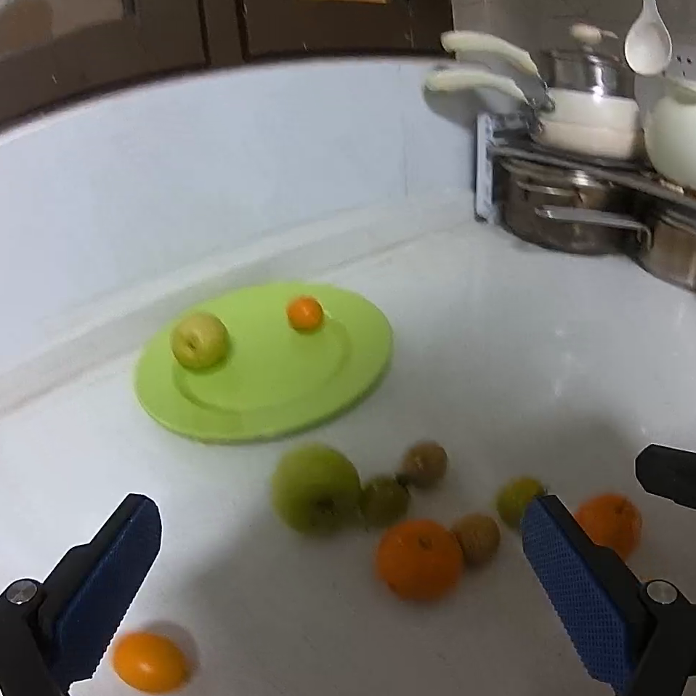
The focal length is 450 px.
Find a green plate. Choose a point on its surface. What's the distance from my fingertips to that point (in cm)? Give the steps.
Where the fingertips would meet: pixel (339, 489), depth ≈ 13.1 cm
Green plate: pixel (279, 381), depth ≈ 35.7 cm
Forward = object depth − fingertip depth = 35.7 − 13.1 = 22.6 cm
Right of the fingertips ≈ -4.9 cm
Down from the fingertips ≈ -2.7 cm
Total distance = √(forward² + right² + down²) = √(22.6² + (-4.9)² + (-2.7)²) = 23.3 cm
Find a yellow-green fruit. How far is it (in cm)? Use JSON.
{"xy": [513, 500], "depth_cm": 22.3}
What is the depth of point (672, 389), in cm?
30.7
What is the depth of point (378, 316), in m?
0.392
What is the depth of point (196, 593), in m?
0.217
